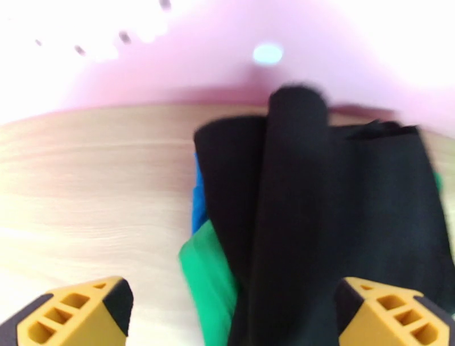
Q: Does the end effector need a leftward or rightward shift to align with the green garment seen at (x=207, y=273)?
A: Relative to the gripper, the green garment seen at (x=207, y=273) is on the left.
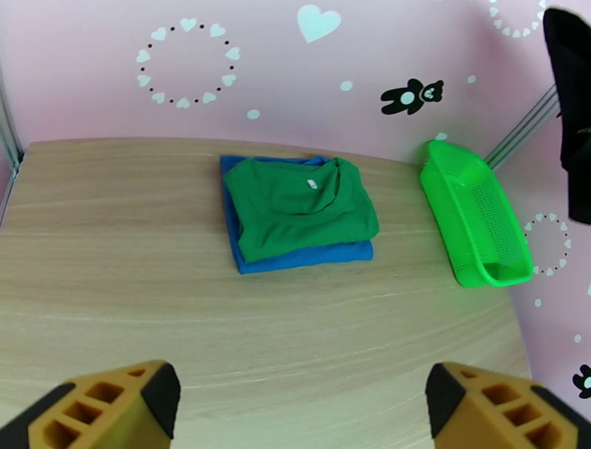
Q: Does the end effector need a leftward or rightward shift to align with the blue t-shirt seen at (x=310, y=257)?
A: Relative to the gripper, the blue t-shirt seen at (x=310, y=257) is on the right.
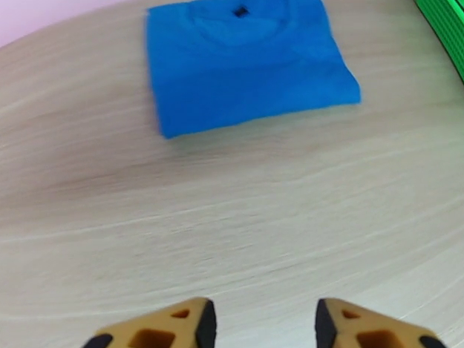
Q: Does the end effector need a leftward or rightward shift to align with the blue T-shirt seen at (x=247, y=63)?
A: Relative to the gripper, the blue T-shirt seen at (x=247, y=63) is on the left.
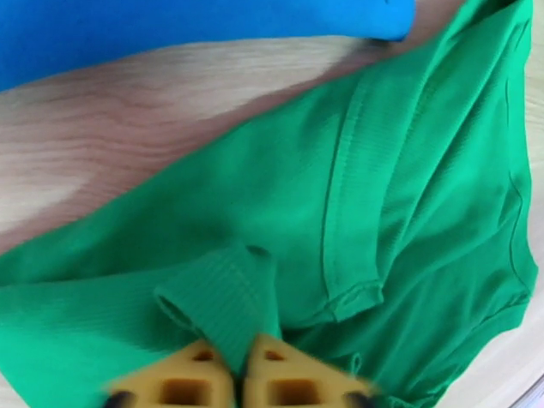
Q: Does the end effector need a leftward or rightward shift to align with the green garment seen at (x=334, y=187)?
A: Relative to the gripper, the green garment seen at (x=334, y=187) is on the right.
